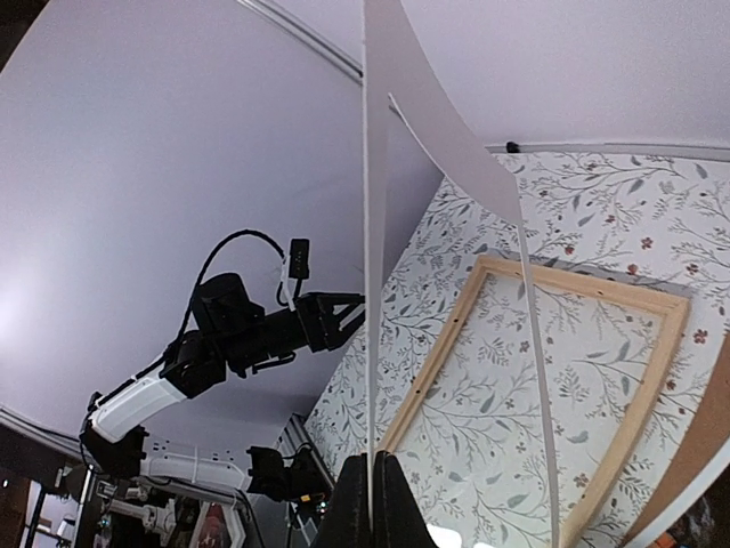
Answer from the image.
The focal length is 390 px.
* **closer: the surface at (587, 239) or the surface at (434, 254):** the surface at (587, 239)
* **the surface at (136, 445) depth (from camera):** 51.0 cm
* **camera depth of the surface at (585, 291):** 42.3 cm
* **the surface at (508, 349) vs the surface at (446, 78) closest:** the surface at (508, 349)
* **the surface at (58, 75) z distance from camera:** 50.2 cm
